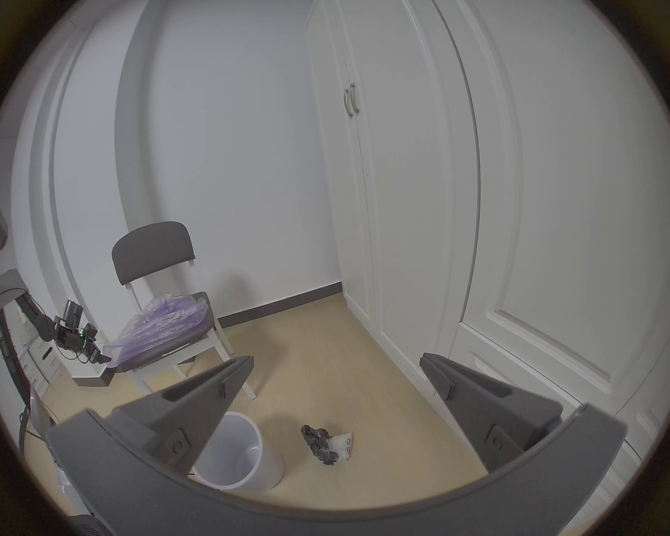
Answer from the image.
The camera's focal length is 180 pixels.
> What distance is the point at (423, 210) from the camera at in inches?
15 inches.
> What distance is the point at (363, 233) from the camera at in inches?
28 inches.
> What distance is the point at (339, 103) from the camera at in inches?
21 inches.
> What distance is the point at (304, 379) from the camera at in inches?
29 inches.
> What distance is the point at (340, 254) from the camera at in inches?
41 inches.
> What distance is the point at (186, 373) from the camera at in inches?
30 inches.
